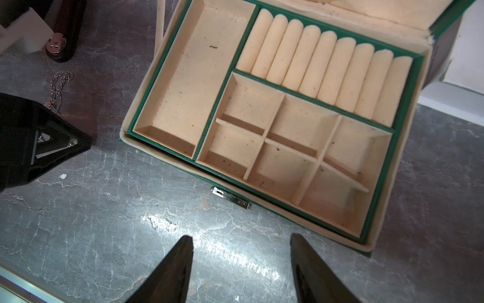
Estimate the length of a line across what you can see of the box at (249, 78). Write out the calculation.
Real size ≈ 22.4 cm
Endpoints: (158, 50), (409, 127)
Size in pixels = √((409 - 158)² + (127 - 50)²) = 263 px
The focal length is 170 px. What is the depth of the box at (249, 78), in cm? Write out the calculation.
Depth = focal length × real size / size in pixels = 170 × 22.4 / 263 = 14.5 cm
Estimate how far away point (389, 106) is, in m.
0.143
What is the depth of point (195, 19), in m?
0.177
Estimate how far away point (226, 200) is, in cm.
19.8
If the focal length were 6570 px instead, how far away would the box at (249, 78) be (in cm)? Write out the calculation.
Depth = focal length × real size / size in pixels = 6570 × 22.4 / 263 = 559.6 cm
